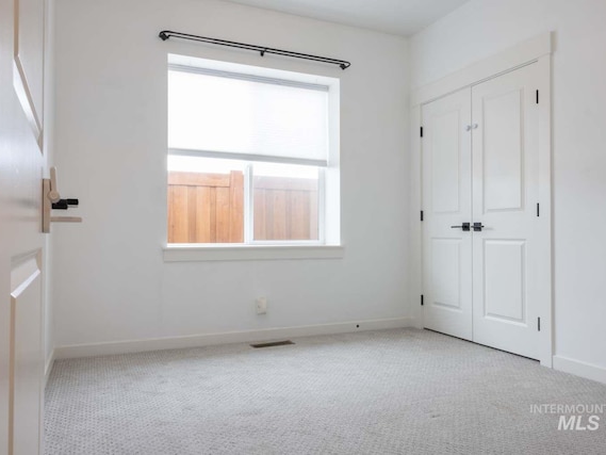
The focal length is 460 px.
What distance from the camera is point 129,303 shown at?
326 cm

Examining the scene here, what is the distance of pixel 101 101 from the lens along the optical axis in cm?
321

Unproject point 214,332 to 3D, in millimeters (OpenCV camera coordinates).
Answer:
(-685, 815, 3513)

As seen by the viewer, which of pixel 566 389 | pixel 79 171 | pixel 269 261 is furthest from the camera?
pixel 269 261

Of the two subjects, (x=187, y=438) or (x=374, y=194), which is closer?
(x=187, y=438)

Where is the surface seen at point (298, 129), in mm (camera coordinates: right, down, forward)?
(-39, -864, 4028)

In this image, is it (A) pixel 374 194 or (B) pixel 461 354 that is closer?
(B) pixel 461 354

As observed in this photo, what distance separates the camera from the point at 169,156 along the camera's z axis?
355cm

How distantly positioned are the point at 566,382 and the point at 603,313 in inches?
17.9

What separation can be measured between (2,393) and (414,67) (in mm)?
4429

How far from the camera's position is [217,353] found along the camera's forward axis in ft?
10.6

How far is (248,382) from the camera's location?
8.53 ft

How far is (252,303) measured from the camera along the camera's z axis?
3663mm

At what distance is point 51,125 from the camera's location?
2862 mm

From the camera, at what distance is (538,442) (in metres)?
1.85

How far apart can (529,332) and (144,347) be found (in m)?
2.70

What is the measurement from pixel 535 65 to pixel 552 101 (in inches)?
12.2

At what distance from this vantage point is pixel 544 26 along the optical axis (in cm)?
307

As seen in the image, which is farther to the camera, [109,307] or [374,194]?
[374,194]

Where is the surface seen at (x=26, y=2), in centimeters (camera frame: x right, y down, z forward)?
(-34, -28, 56)

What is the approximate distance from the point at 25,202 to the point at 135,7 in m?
3.31

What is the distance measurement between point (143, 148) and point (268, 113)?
112 centimetres

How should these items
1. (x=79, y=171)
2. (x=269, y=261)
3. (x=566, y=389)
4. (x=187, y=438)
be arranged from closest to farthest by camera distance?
(x=187, y=438)
(x=566, y=389)
(x=79, y=171)
(x=269, y=261)
